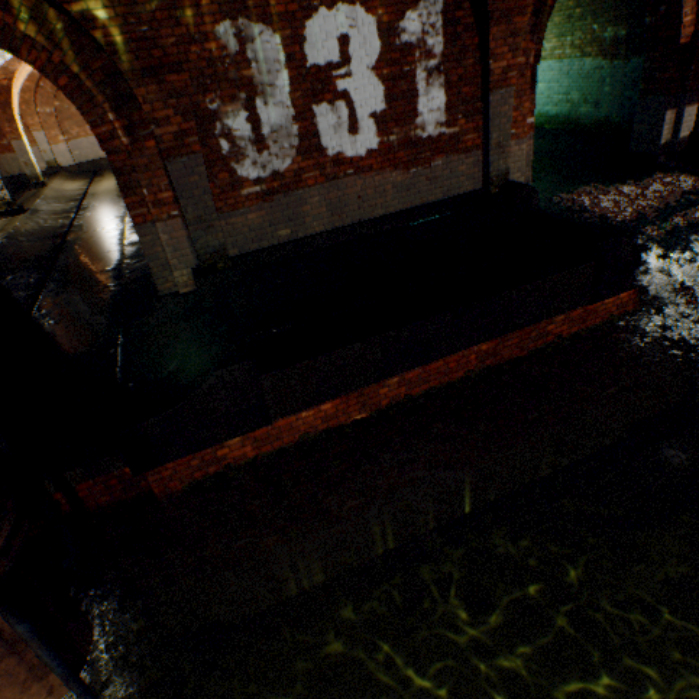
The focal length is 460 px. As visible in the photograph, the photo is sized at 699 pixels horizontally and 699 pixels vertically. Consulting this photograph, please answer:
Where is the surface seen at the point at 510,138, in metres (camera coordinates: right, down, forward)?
(2.68, -3.56, 7.63)

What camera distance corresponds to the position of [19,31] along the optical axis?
15.8 ft

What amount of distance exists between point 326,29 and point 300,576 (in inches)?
317

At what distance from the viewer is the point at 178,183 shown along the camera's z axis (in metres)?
5.99

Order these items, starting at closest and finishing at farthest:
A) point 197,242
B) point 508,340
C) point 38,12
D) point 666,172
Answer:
point 38,12 < point 197,242 < point 508,340 < point 666,172

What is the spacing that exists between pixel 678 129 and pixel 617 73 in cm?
220

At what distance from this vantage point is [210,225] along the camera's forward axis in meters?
6.42

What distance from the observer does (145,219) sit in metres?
6.28

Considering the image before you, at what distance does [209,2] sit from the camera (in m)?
5.35

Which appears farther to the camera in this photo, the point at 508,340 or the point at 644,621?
the point at 644,621

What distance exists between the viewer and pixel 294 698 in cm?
701

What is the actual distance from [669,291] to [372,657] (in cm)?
776

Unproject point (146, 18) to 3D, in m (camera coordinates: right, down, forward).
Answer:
(-2.20, -3.60, 4.76)

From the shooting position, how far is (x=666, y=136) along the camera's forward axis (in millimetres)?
9287

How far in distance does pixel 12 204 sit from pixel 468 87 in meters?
14.0

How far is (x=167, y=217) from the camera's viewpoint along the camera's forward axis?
6.23 m

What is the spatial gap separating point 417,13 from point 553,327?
4.97 meters

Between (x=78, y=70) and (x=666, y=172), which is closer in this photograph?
(x=78, y=70)

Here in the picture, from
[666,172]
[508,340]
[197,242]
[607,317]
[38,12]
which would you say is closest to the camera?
[38,12]

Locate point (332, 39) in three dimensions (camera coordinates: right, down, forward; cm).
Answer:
(-24, -423, 606)

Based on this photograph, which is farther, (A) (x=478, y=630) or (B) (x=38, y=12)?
(A) (x=478, y=630)

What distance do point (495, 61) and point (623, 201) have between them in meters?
4.13

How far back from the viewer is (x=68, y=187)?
61.1 ft
